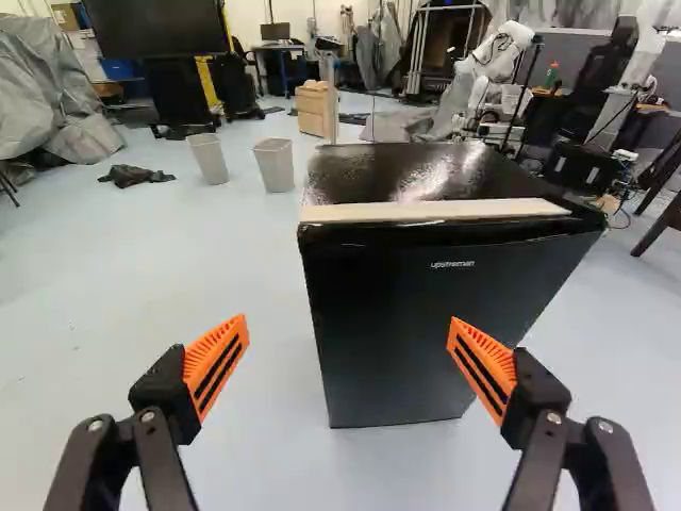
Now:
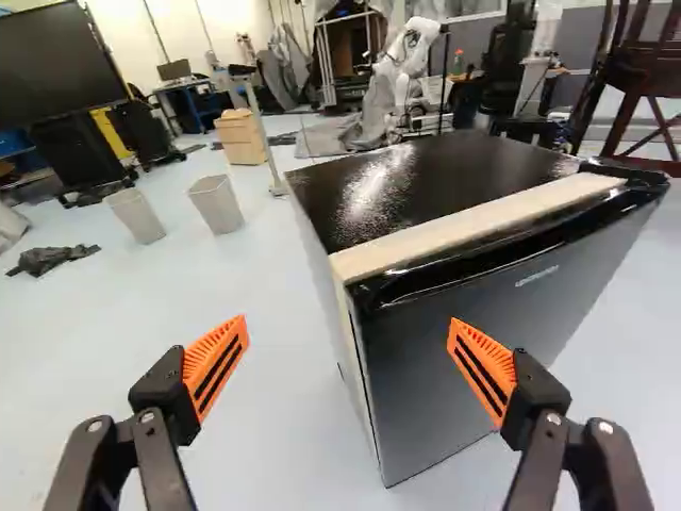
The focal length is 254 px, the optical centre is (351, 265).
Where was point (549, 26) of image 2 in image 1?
[646, 58]
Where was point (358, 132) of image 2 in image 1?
[428, 126]
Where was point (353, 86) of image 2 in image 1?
[439, 78]
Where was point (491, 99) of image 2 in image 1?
[573, 122]
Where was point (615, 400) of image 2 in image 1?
hidden
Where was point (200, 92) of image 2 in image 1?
[293, 57]
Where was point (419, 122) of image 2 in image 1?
[487, 129]
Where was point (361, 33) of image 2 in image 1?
[464, 25]
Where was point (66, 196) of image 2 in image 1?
[158, 127]
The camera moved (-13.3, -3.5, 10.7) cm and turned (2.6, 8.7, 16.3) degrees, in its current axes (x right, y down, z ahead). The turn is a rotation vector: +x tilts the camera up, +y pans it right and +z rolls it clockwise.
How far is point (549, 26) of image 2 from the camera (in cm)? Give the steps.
Same point in image 1: (646, 58)
Lens distortion: too large to triangulate
Estimated depth ≈ 134.6 cm
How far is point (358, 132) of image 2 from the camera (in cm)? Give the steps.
Same point in image 1: (428, 126)
Lens distortion: small
With the camera's turn undone = (428, 126) rotated by (-2.6, -8.7, -16.3) degrees = (349, 133)
Parallax in x = 349 - 358 = -9 px, too small to triangulate
Estimated depth ≈ 361.0 cm
